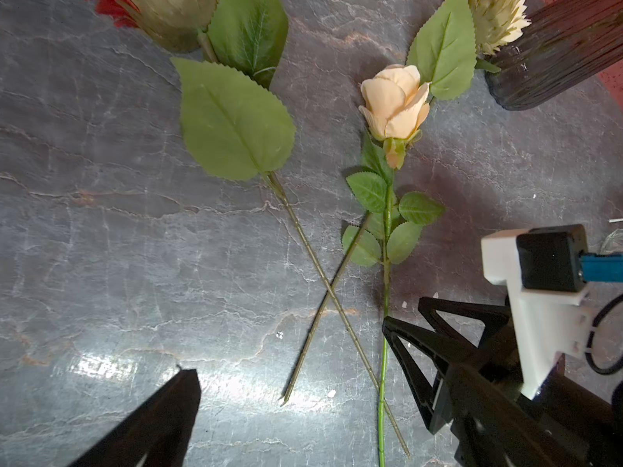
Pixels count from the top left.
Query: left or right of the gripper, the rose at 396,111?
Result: Right
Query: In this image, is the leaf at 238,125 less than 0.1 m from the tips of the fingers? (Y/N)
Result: N
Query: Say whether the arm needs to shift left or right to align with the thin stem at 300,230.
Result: Left
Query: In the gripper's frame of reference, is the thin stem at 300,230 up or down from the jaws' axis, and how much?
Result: 2.0 cm down
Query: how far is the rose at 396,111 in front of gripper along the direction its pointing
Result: Around 19.4 cm
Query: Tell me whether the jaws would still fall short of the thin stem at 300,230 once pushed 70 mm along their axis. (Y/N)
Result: Y
